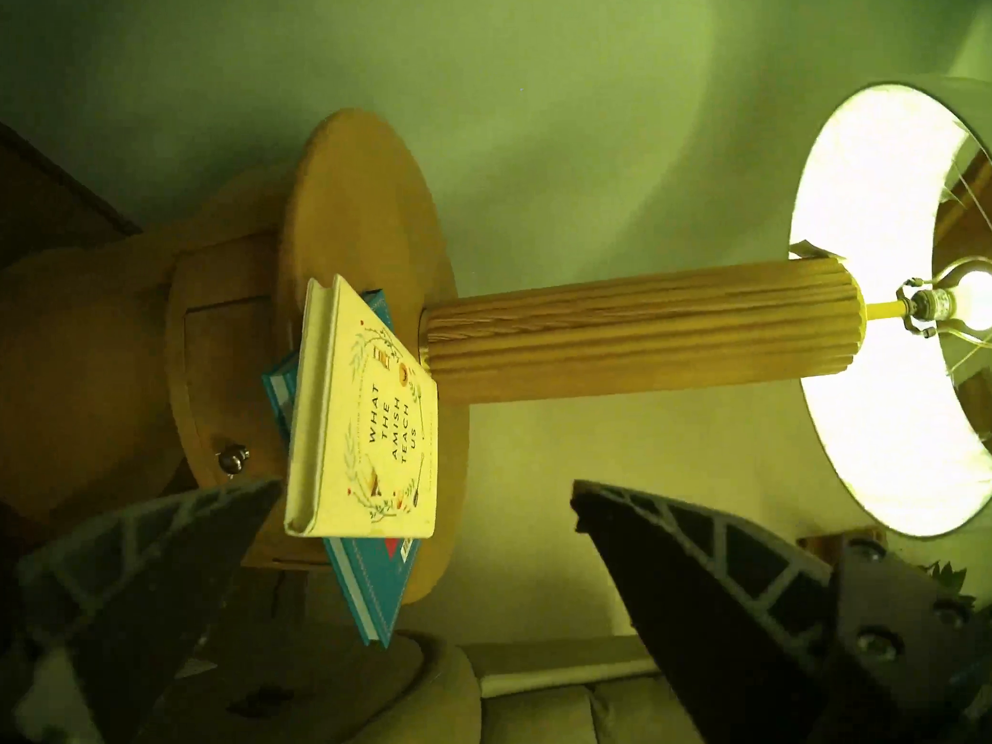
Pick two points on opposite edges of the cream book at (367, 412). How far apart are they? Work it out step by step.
True size ≈ 12.9 cm
Opposite edges: (358, 537), (375, 314)
Size in pixels = sqrt((375 - 358)^2 + (537 - 314)^2) = 224 px
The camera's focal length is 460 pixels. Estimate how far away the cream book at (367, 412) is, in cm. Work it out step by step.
Distance from the camera = focal length * true size / size in pixels = 460 * 12.9 / 224 = 26.5 cm
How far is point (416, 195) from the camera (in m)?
0.54
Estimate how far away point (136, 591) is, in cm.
6.4
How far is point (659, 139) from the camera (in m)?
0.65
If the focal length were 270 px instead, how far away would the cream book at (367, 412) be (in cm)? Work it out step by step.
Distance from the camera = focal length * true size / size in pixels = 270 * 12.9 / 224 = 15.5 cm
